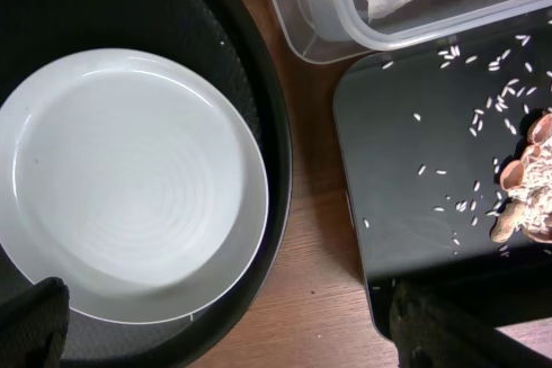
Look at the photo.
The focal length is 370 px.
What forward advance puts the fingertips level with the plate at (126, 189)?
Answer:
15.2 centimeters.
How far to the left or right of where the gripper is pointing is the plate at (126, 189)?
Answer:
Left: 7.1 centimeters.
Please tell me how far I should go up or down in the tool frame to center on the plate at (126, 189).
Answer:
Down: 5.0 centimeters.
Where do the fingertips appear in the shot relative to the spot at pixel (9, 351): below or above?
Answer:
Above.
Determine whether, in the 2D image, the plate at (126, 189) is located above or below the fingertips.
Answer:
Above.
